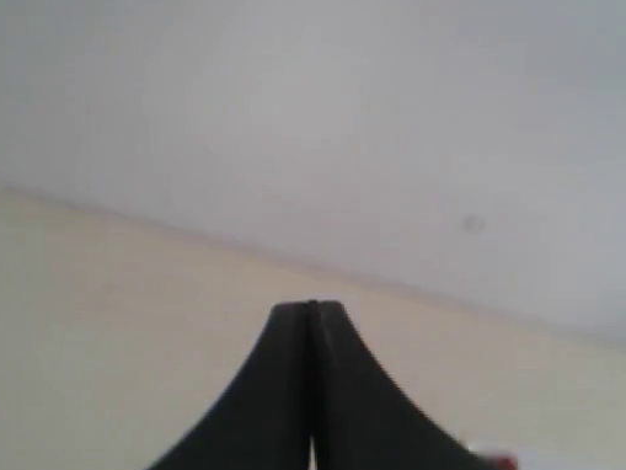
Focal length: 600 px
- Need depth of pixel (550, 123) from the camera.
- Roughly 0.534 metres.
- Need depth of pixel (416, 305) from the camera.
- Roughly 0.664 metres.
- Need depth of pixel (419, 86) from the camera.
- Roughly 0.522 metres.
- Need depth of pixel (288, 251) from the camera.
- Roughly 0.681 metres.
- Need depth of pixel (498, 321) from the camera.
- Roughly 0.675 metres.
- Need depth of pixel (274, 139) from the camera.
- Roughly 0.580 metres.
